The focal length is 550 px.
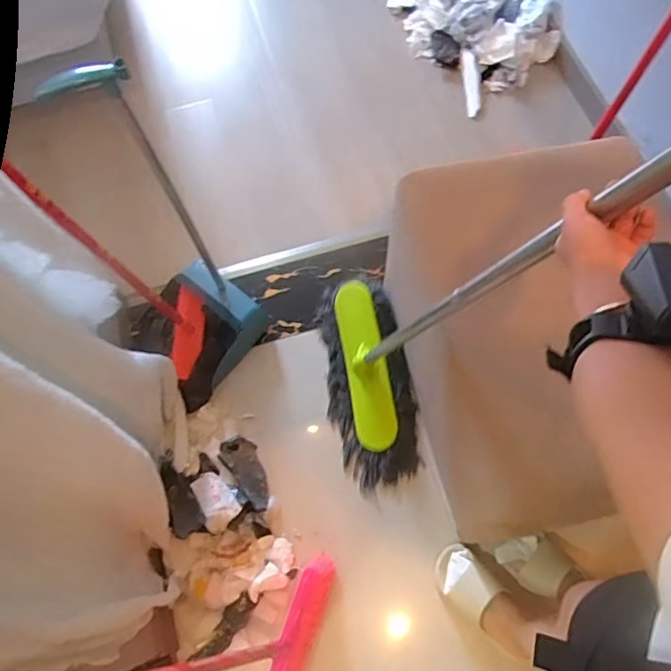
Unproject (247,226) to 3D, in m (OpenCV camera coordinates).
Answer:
(-0.245, -0.305, 1.536)

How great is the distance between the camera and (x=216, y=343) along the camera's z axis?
1.270 meters

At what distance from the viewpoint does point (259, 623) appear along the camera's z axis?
1.095 metres

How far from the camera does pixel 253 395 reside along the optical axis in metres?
1.276

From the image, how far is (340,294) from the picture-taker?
123.6 cm

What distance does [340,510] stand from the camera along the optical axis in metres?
1.188

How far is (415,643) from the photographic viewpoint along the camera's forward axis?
110.7 centimetres

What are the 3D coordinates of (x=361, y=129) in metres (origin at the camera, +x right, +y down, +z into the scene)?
(0.073, -0.579, 1.544)

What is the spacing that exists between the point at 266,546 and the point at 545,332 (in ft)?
2.294

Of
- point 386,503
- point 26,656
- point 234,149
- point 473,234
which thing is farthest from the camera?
point 234,149

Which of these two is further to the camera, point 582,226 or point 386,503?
point 386,503

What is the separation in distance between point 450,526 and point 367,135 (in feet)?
3.445

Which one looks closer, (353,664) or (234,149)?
(353,664)

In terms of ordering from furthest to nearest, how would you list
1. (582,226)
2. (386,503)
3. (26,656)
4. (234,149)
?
(234,149)
(386,503)
(26,656)
(582,226)

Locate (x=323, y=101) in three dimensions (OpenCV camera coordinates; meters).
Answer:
(-0.034, -0.670, 1.579)

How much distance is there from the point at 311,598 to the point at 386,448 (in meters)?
0.325

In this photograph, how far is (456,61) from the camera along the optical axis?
5.398 feet

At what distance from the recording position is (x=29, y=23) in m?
1.384

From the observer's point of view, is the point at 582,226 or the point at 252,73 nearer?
the point at 582,226

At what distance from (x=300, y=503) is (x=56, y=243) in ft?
2.288

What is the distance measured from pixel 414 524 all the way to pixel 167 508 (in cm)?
52.5

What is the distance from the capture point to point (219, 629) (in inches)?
42.14

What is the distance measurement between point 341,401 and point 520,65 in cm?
115.3
